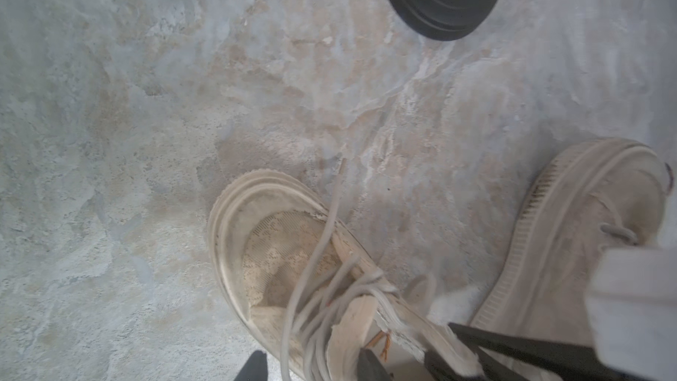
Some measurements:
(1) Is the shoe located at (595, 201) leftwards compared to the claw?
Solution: no
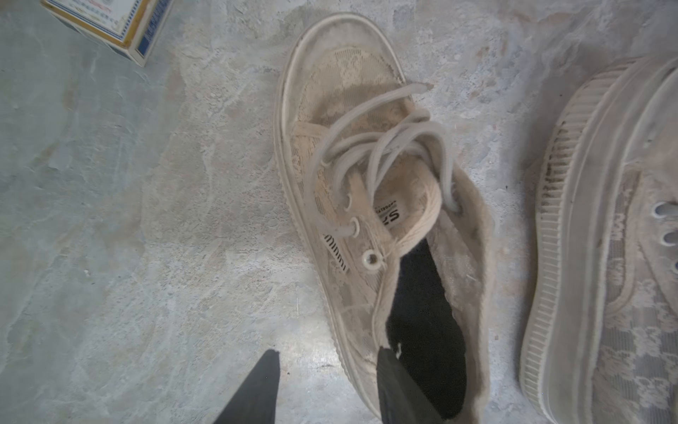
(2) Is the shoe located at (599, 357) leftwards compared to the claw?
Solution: no
